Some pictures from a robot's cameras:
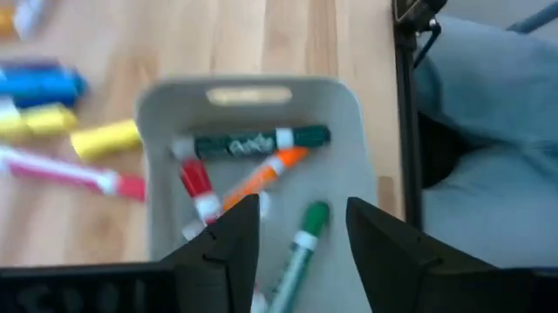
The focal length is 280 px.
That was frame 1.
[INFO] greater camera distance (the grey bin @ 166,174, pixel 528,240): pixel 528,240
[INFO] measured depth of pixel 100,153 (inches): 8.6
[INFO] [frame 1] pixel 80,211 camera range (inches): 8.5
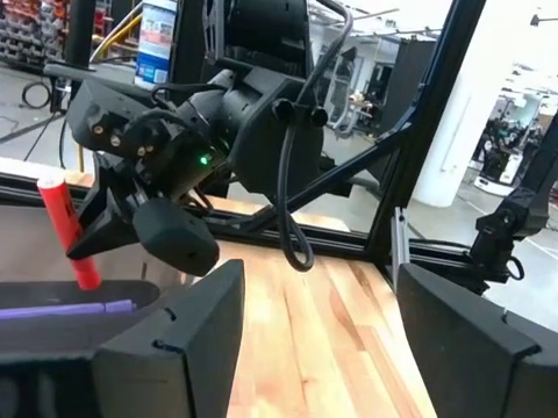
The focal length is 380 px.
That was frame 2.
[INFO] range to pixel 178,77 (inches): 19.6
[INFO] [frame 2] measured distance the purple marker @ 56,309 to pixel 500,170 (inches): 207.6
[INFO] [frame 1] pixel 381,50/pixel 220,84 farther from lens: pixel 381,50
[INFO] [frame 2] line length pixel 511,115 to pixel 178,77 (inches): 196.6
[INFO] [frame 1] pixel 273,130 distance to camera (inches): 9.1
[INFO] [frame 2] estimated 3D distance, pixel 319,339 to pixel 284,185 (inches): 9.6
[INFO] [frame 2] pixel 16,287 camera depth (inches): 14.7
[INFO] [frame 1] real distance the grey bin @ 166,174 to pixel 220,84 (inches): 3.3
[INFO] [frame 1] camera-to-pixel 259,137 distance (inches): 8.6
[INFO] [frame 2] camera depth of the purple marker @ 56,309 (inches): 12.1
